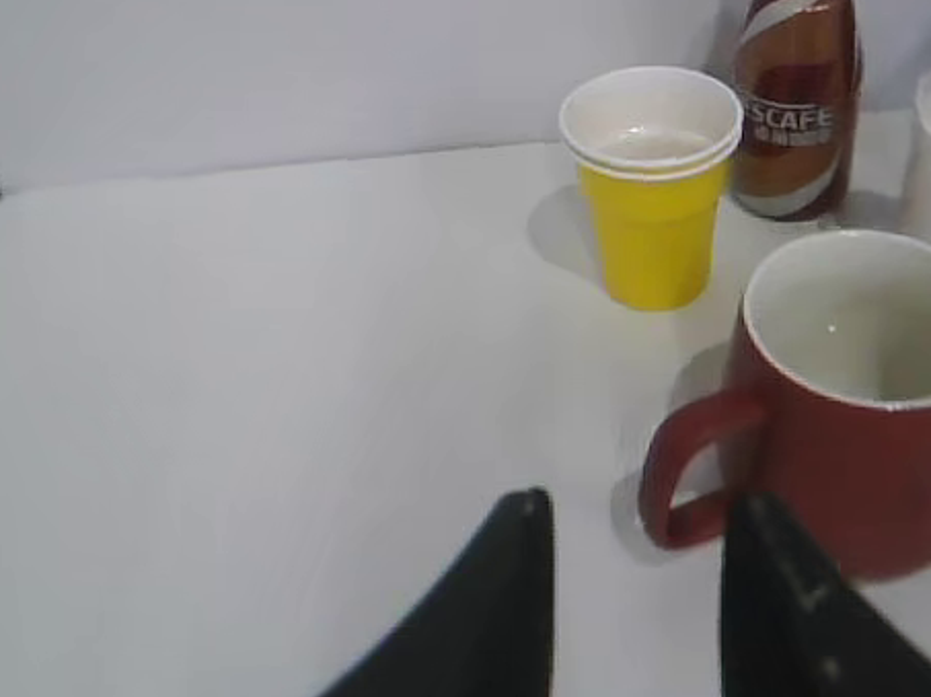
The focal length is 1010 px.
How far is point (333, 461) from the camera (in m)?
0.372
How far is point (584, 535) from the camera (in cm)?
34.2
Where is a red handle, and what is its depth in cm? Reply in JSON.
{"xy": [718, 418], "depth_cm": 29.4}
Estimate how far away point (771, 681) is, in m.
0.090
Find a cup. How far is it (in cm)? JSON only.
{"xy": [648, 132], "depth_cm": 42.5}
